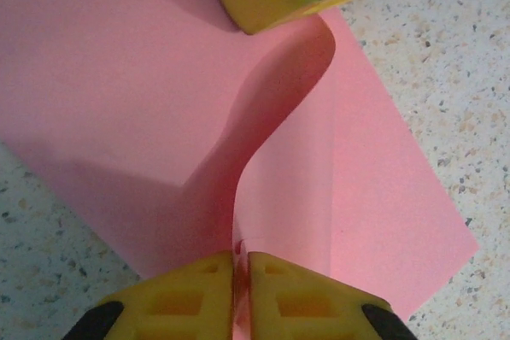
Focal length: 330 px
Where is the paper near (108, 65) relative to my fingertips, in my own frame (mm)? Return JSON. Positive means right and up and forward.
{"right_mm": -37, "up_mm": 51, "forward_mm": 24}
